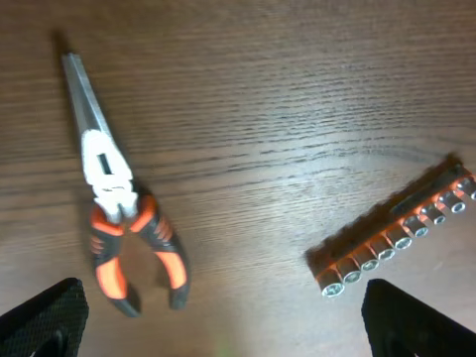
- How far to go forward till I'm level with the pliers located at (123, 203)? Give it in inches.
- 2.6 in from the fingertips.
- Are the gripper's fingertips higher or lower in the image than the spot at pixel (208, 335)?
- In the image, the gripper's fingertips appear higher than the spot at pixel (208, 335).
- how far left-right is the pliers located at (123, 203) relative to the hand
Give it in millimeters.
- Should be 49 mm to the left.
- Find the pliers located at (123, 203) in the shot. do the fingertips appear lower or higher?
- In the shot, the fingertips appear lower than the pliers located at (123, 203).
